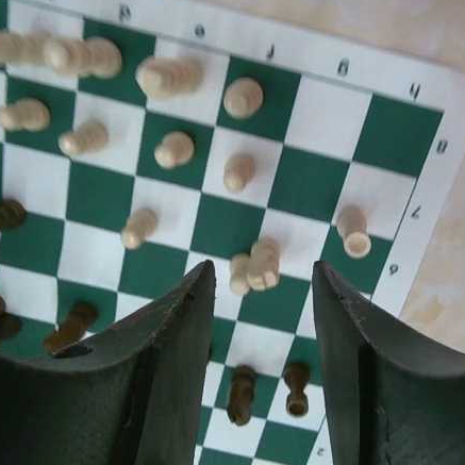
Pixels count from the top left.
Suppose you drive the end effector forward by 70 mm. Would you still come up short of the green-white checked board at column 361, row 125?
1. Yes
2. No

1. Yes

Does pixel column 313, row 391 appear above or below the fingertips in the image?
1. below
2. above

1. below

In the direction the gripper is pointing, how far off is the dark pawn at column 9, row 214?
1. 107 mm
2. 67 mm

2. 67 mm

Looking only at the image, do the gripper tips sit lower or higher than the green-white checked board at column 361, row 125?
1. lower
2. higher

1. lower

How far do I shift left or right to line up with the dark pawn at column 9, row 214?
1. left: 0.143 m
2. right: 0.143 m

1. left: 0.143 m

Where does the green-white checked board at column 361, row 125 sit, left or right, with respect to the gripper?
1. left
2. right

2. right

